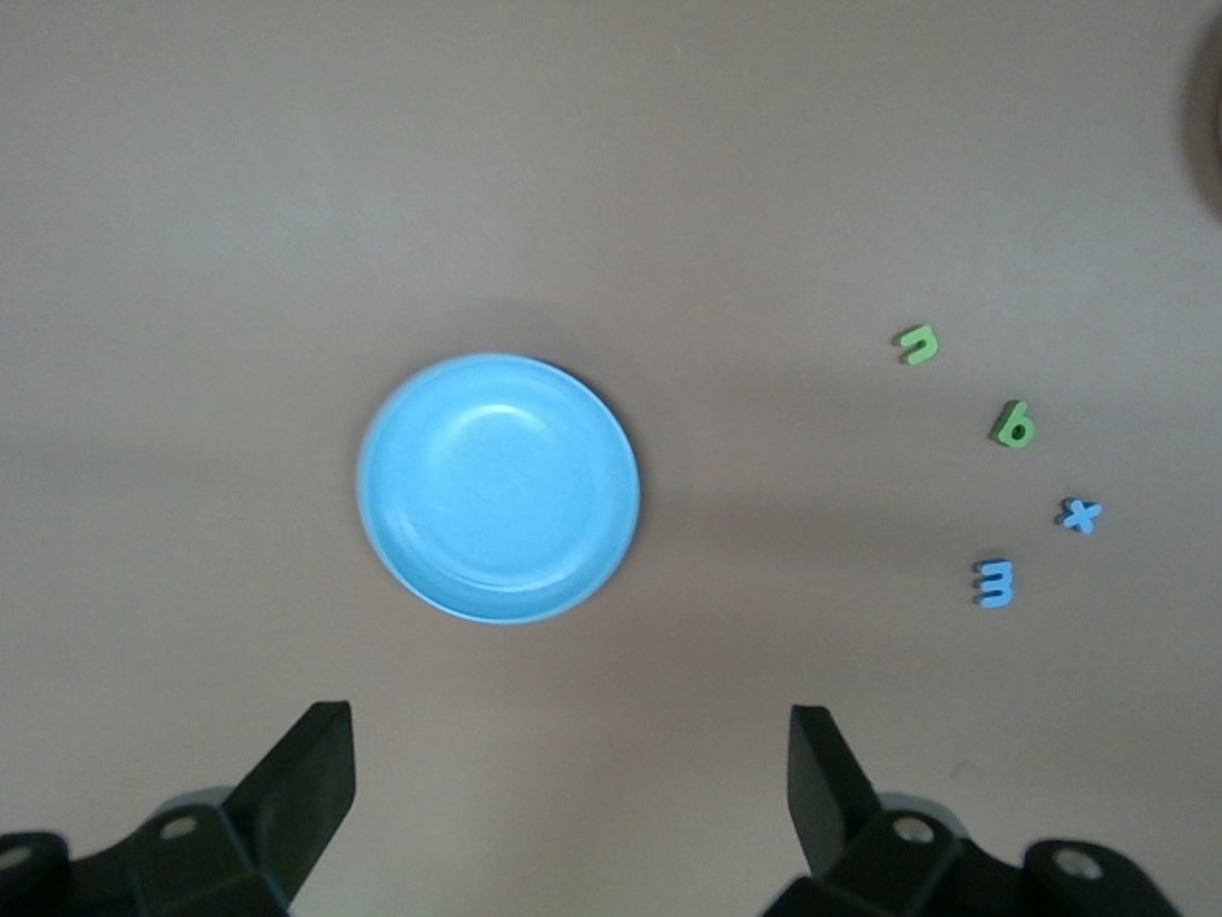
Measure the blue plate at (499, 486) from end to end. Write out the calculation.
Physical size ≈ 20.2 cm
Endpoints: (358, 488), (638, 488)
Apparent size = 638 − 358 = 280 px
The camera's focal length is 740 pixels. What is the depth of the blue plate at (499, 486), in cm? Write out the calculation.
Depth = focal length × physical size ÷ apparent size = 740 × 20.2 ÷ 280 = 53.4 cm
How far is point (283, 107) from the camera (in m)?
0.498
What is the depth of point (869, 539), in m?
0.572
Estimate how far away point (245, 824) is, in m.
0.113
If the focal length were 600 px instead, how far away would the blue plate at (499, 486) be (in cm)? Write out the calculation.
Depth = focal length × physical size ÷ apparent size = 600 × 20.2 ÷ 280 = 43.3 cm
